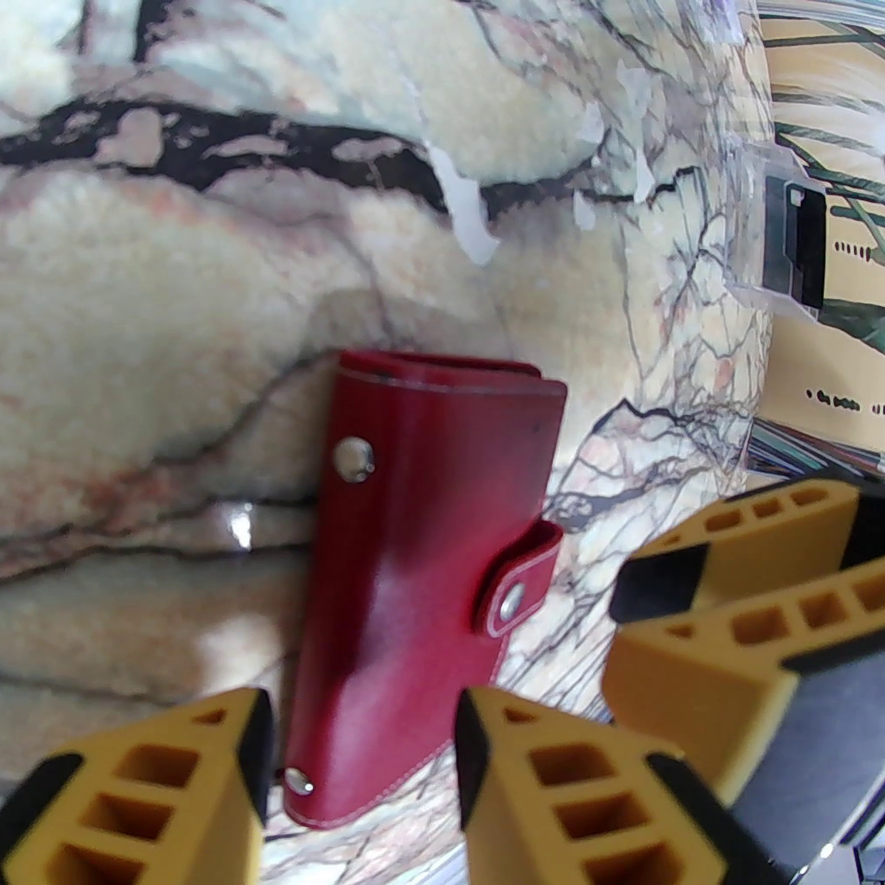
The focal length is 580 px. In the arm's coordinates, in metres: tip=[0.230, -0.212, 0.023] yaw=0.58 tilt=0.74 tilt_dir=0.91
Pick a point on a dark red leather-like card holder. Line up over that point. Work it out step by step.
Dark red leather-like card holder: at (434, 551)
Going straight down, the gripper lands at: (305, 669)
Gap right in the picture ≈ 0.024 m
Gap up in the picture ≈ 0.020 m
Picture right, in the arm's axes = (cos(yaw), sin(yaw)) = (cos(0.58), sin(0.58)) = (0.836, 0.548)
Picture up, in the arm's axes = (-sin(yaw), cos(yaw)) = (-0.548, 0.836)
Move = gap right · picture right + gap up · picture up = 0.024 · (0.836, 0.548) + 0.020 · (-0.548, 0.836) = (0.009, 0.030) m
New position = tip + move = (0.230, -0.212) + (0.009, 0.030) = (0.239, -0.182) m
Length of the move = √(0.009² + 0.030²) = 0.031 m
Lined up to begin with (within 0.02 m)? 0.031 ≥ 0.02, so no
